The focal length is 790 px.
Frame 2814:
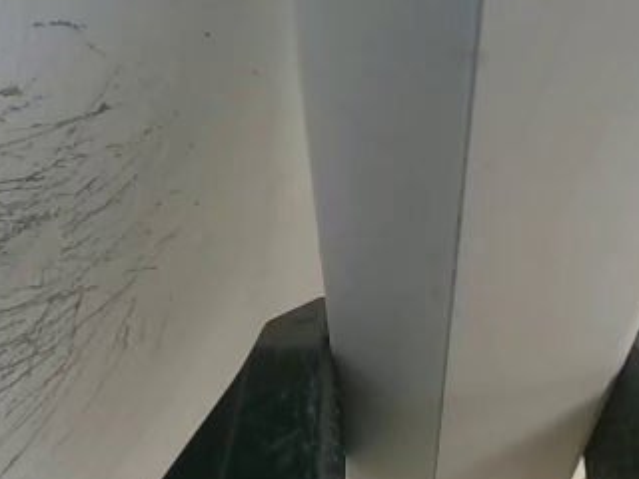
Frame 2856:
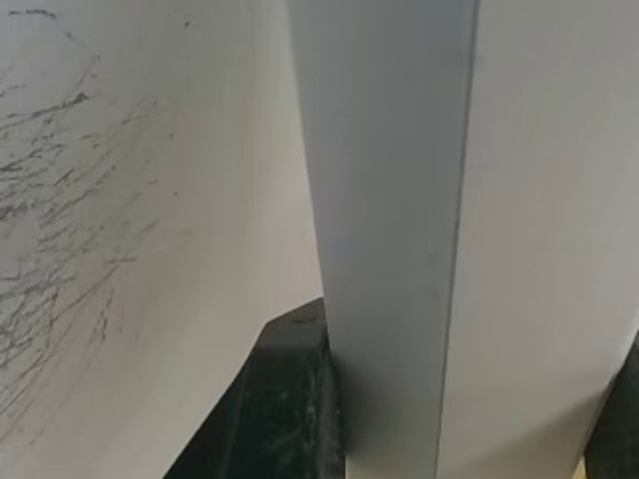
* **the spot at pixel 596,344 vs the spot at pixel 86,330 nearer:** the spot at pixel 596,344
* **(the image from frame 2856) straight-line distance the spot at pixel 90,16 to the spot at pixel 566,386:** 6.5 cm
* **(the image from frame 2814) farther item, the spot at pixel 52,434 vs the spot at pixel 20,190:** the spot at pixel 52,434
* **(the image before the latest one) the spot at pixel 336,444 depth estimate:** 7.6 cm
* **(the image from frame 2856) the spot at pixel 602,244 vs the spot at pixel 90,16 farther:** the spot at pixel 90,16
